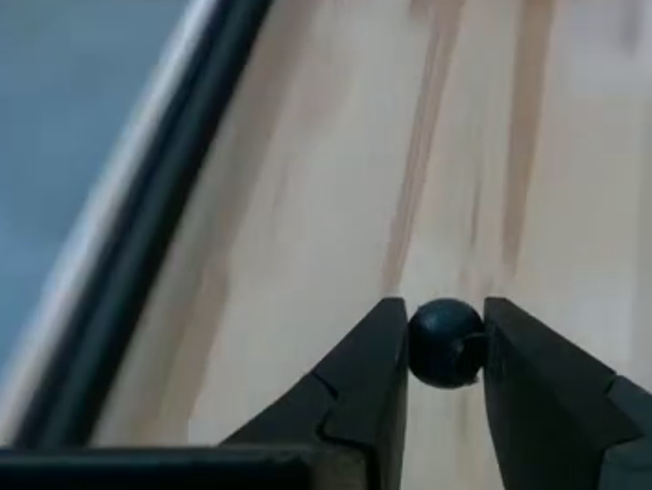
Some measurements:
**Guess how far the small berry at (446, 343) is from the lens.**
I'd estimate 94 mm.

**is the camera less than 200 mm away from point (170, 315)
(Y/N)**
N.

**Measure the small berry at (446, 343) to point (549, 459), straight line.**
About 28 mm.

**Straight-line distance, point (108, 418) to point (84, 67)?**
Approximately 1270 mm.

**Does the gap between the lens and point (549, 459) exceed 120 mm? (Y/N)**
N.

